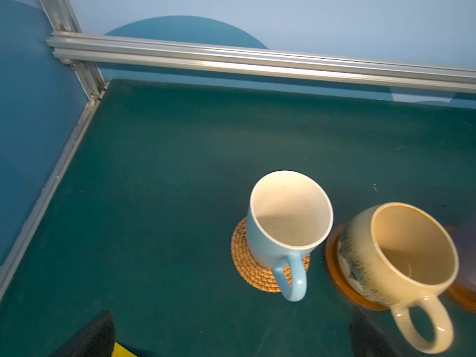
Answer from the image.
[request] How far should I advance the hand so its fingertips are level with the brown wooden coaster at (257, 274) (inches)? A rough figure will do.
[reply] approximately 6 in
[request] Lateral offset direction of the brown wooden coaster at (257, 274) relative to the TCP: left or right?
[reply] right
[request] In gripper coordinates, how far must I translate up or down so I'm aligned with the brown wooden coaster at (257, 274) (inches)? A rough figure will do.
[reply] down 6 in
